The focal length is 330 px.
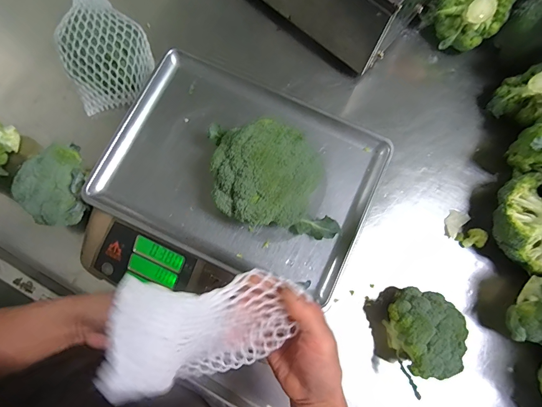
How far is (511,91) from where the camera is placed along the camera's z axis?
0.563 meters

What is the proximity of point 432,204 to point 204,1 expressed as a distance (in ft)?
2.012

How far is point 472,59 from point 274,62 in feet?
1.235

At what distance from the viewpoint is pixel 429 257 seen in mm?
546

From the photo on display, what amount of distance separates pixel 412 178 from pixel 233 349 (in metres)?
0.411

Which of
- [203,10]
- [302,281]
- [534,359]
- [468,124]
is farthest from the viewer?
[203,10]

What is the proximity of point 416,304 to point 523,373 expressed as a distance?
22.9cm

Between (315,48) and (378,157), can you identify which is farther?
(315,48)

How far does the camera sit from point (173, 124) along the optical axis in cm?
44.8

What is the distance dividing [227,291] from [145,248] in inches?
8.62

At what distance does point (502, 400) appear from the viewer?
49.4 centimetres

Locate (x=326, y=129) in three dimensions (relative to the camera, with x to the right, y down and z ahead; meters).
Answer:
(0.076, -0.102, 0.458)

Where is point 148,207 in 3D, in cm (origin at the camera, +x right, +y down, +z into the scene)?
(-15.8, 0.6, 42.2)

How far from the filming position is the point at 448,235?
544 millimetres

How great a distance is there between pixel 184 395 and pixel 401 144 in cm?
49.2

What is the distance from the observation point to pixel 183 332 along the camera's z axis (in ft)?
0.803

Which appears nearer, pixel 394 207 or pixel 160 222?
pixel 160 222

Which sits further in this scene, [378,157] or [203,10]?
[203,10]

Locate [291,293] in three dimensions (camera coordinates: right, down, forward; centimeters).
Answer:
(1.8, 8.2, 29.8)

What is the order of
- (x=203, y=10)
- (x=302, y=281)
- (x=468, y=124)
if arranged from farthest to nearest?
(x=203, y=10), (x=468, y=124), (x=302, y=281)

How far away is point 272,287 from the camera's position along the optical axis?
0.307 m

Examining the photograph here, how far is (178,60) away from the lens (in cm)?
45.7

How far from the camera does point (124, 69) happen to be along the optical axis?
0.521 m
